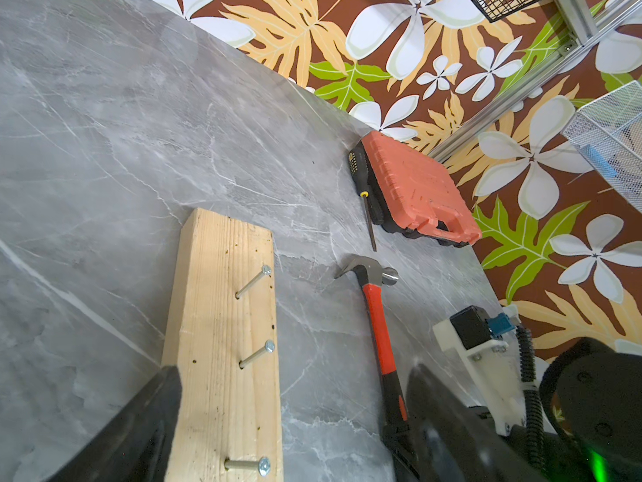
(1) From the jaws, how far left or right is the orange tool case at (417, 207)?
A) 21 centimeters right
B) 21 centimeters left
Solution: A
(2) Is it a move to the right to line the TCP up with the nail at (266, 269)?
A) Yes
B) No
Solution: B
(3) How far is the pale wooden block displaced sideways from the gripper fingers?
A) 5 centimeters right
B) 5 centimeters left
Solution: B
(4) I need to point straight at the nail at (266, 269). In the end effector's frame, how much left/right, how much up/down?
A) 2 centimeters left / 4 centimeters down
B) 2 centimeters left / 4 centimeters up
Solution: A
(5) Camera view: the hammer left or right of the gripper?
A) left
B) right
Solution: B
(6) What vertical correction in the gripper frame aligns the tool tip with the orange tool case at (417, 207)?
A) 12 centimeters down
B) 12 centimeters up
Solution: A
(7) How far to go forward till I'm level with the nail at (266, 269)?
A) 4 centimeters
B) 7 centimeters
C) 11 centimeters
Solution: C
